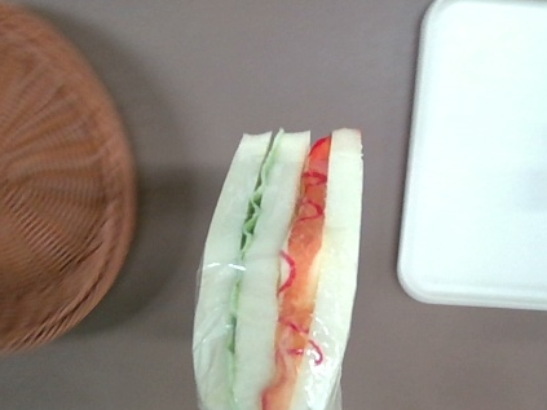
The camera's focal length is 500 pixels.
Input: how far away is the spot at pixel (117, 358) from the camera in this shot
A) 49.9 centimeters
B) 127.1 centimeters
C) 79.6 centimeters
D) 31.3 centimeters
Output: A
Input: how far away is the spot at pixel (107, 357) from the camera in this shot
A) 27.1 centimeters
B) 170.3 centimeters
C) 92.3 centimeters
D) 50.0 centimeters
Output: D
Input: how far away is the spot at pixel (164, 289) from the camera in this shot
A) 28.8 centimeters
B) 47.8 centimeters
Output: B
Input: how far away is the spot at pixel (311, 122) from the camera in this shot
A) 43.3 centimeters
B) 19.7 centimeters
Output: A
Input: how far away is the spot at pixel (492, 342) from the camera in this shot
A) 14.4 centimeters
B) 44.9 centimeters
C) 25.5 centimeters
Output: B
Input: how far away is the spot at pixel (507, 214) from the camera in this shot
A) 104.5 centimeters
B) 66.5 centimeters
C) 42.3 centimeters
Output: C
